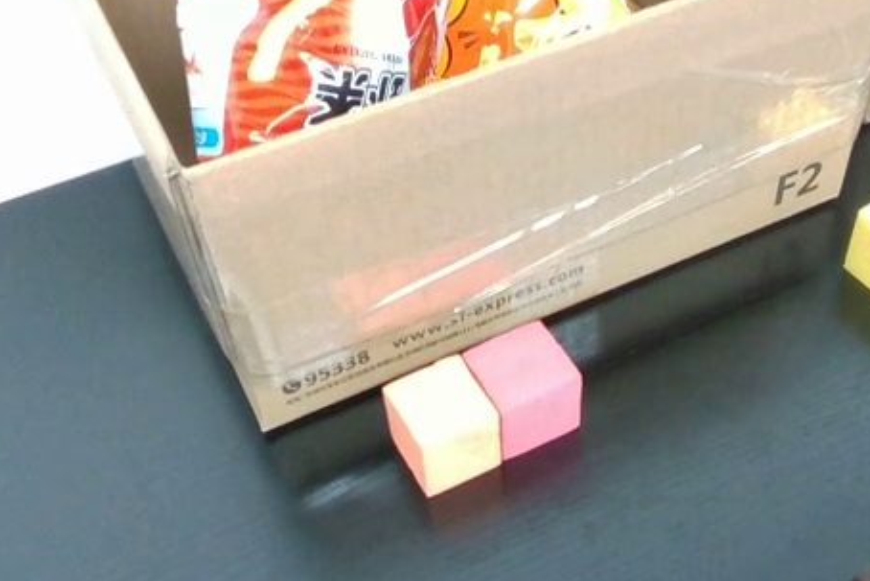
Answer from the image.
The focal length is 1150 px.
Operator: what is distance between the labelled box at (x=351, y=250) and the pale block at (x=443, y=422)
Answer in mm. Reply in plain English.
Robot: The distance from the labelled box at (x=351, y=250) to the pale block at (x=443, y=422) is 79 millimetres.
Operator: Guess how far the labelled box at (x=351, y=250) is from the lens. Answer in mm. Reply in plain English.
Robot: The distance from the camera to the labelled box at (x=351, y=250) comes out to 440 millimetres.
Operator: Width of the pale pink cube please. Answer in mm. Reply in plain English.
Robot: The width across the pale pink cube works out to 38 millimetres.
